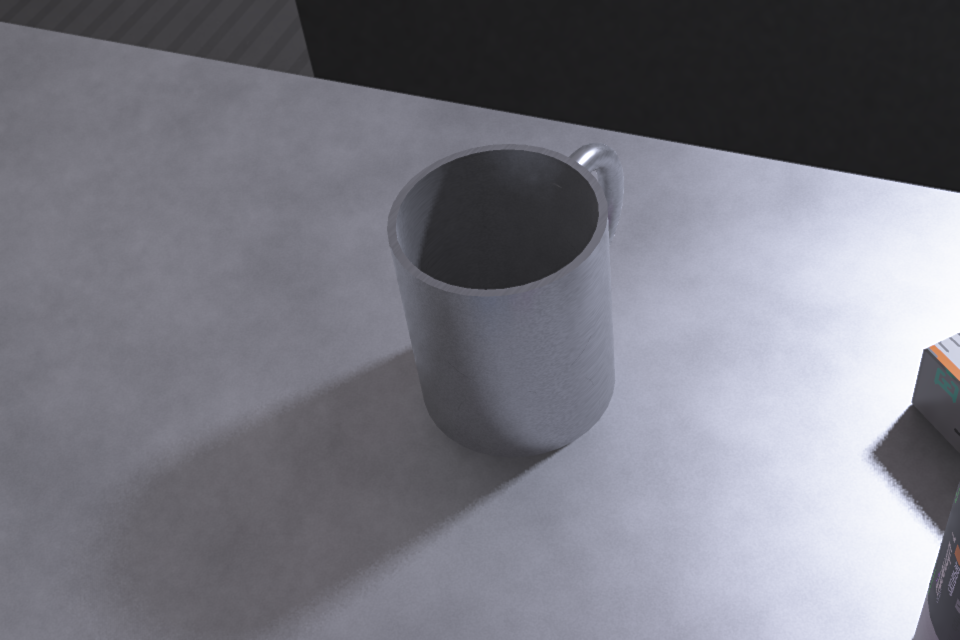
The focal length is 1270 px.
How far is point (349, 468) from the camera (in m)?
0.467
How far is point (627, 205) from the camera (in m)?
0.546
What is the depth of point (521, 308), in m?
0.405
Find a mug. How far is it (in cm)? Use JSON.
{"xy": [519, 338], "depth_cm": 41.5}
